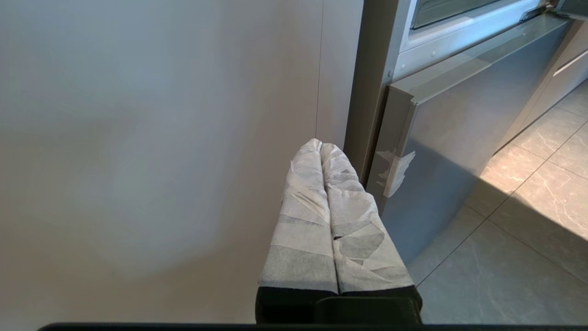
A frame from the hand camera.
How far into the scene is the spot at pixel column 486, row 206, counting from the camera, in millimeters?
around 1251 millimeters

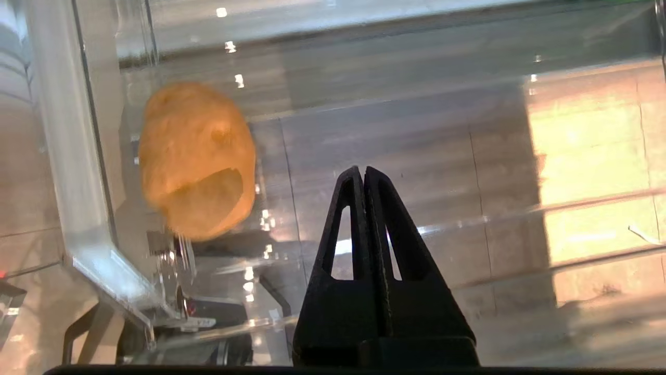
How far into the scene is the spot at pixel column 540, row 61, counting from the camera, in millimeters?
around 298 millimeters

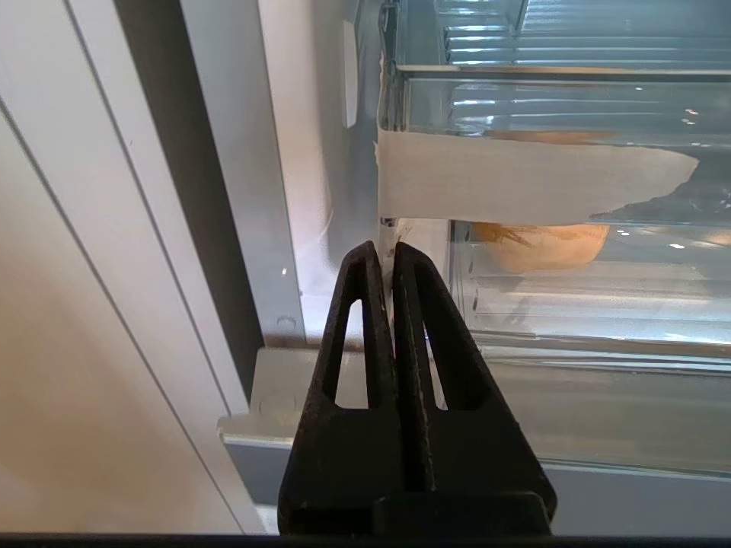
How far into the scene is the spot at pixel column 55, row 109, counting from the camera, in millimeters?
around 216 millimeters

